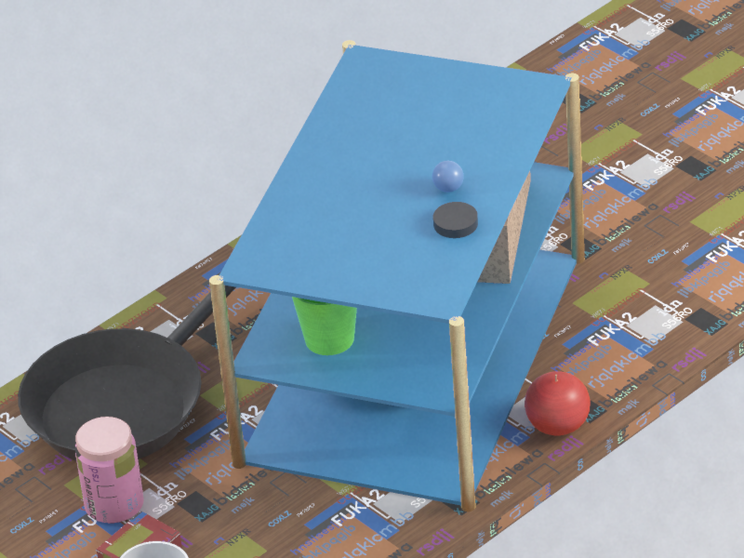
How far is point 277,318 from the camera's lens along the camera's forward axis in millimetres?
4297

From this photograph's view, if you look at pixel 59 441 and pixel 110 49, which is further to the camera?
pixel 110 49

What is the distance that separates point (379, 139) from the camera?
432.0 cm

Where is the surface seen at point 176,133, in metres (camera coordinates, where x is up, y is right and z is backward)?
(0.268, -0.360, -6.198)

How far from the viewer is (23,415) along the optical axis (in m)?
4.358

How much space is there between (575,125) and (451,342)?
0.501m

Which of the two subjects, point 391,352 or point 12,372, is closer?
point 391,352

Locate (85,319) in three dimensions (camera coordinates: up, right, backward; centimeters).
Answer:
(-7.0, -49.5, -581.2)

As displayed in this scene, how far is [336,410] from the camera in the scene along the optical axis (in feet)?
14.380

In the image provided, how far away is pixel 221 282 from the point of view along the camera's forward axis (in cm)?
412.3

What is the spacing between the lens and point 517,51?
20.741ft

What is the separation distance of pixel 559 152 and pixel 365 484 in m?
0.722

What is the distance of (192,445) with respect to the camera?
4.358 metres

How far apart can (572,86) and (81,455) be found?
804 mm

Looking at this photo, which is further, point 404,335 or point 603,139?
point 603,139

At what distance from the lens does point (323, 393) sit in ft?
14.467

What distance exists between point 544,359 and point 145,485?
557 millimetres
